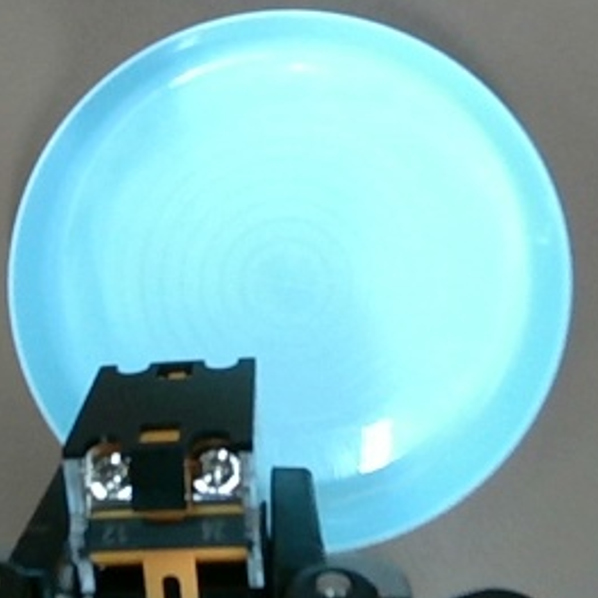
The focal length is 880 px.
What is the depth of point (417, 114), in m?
0.292
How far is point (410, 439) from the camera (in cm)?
31.1
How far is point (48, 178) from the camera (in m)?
0.291
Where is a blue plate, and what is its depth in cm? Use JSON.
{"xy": [292, 192], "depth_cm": 29.9}
